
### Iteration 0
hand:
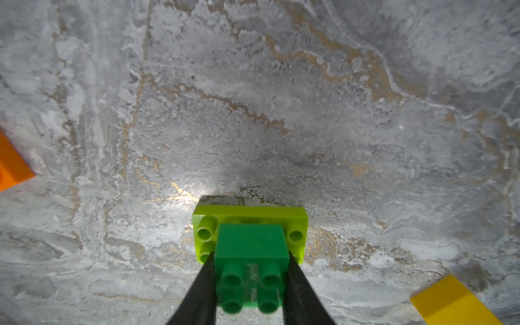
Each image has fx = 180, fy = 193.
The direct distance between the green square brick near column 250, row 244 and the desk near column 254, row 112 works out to 2 inches.

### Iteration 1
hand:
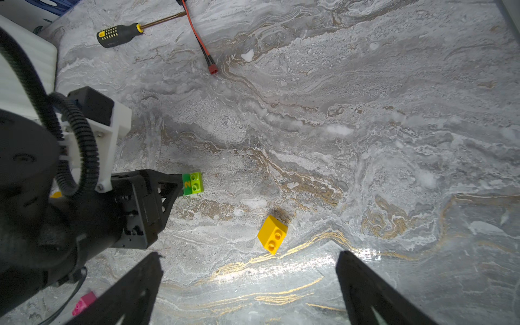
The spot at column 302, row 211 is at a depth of 10 inches.
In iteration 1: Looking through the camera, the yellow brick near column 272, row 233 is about 9 inches away.
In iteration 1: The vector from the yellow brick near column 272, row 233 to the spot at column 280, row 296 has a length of 4 inches.

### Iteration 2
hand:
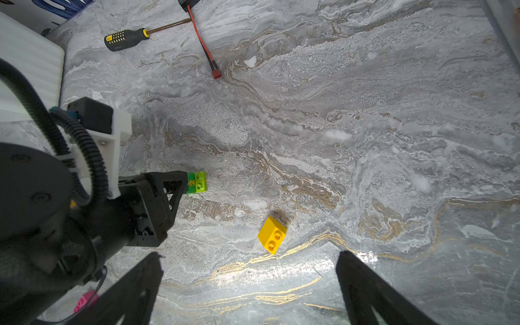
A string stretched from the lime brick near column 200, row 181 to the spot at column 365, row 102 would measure 11 inches.
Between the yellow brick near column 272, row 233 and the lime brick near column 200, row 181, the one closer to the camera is the yellow brick.
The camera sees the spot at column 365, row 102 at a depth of 10 inches.
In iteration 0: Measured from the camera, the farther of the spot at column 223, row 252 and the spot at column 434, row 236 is the spot at column 434, row 236.
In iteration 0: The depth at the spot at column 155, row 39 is 3 inches.
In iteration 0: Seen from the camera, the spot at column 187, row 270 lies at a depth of 5 inches.
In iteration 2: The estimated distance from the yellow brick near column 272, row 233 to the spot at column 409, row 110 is 9 inches.
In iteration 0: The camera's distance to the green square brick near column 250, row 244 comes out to 3 inches.
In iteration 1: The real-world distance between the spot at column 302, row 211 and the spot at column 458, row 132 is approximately 8 inches.
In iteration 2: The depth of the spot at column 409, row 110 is 9 inches.
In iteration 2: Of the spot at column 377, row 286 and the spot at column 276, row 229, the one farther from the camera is the spot at column 276, row 229.
